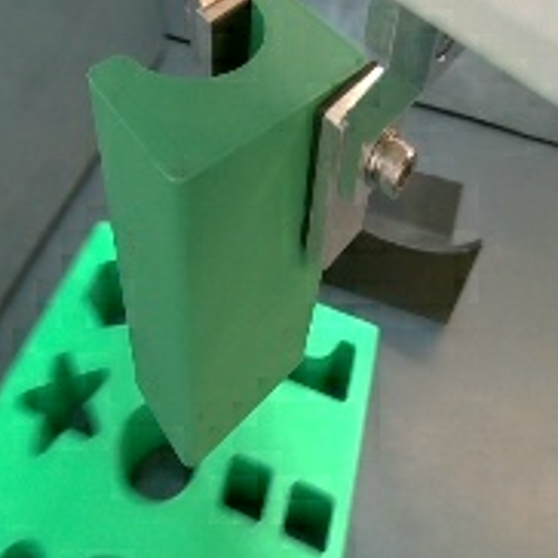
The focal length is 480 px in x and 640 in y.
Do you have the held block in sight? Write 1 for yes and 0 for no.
1
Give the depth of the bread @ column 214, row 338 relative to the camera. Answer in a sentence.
I don't see any bread in this image.
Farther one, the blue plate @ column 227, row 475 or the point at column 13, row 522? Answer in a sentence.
I don't see any blue plate in this image.
